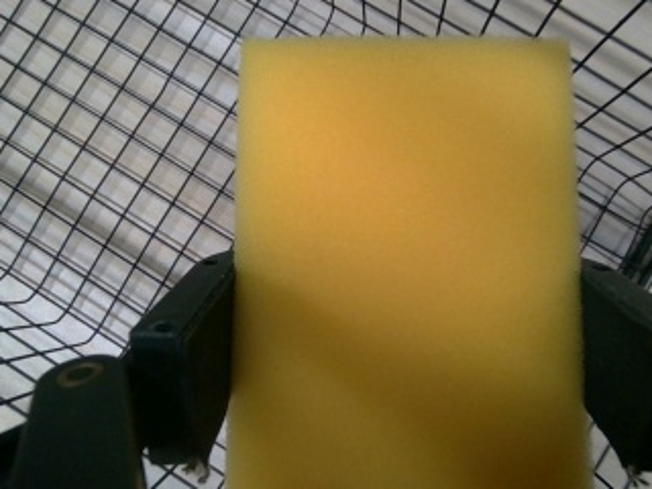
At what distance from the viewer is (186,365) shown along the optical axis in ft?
0.22

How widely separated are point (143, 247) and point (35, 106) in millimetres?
67

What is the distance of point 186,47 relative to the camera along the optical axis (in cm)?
16.3

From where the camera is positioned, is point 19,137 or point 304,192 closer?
point 304,192

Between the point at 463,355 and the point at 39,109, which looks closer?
the point at 463,355

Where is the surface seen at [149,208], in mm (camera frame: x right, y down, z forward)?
(-62, -13, 161)

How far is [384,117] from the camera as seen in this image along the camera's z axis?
87mm

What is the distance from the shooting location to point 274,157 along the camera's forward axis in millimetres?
88

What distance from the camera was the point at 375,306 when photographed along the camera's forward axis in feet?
0.28

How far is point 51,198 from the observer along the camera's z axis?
0.17 meters

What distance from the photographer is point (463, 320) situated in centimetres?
8.3

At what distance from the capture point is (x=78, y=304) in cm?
16.2

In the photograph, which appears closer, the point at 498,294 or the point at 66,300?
the point at 498,294

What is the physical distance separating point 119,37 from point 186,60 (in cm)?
2.7

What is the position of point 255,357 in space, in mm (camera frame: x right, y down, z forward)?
(-13, 22, 86)

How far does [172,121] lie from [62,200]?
0.160ft

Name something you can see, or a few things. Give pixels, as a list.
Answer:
- sponge (402, 276)

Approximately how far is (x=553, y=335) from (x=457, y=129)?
4.4 centimetres
